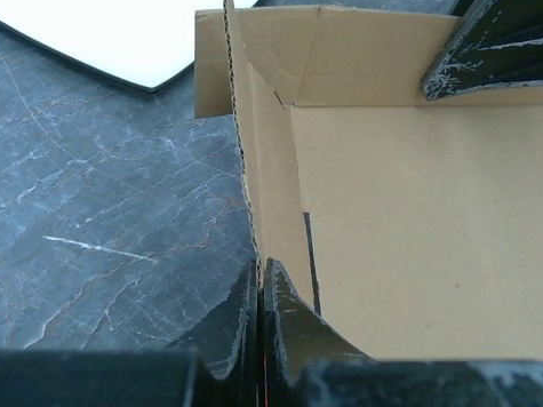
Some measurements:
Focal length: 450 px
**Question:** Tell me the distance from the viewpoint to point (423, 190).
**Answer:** 256 mm

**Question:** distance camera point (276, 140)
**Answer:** 232 mm

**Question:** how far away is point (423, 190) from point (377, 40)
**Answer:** 86 mm

